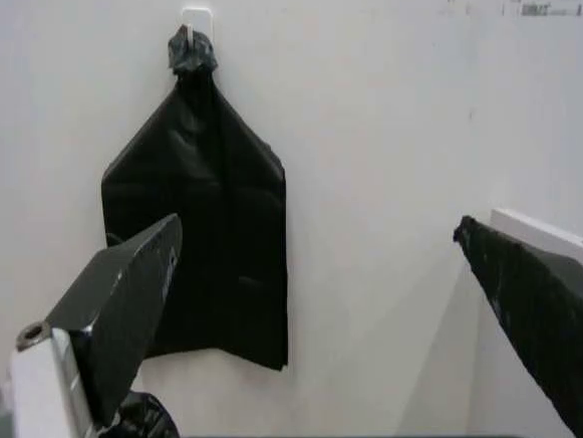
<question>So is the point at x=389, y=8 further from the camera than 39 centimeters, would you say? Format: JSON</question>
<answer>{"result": true}</answer>
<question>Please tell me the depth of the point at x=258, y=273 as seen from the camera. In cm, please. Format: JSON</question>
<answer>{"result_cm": 53.8}</answer>
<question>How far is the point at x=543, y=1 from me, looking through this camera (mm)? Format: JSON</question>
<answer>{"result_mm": 519}</answer>
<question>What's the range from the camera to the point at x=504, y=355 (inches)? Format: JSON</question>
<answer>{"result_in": 21.0}</answer>
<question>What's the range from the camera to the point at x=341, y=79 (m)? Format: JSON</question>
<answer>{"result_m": 0.537}</answer>
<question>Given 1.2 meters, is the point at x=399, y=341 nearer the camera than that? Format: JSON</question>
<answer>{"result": true}</answer>
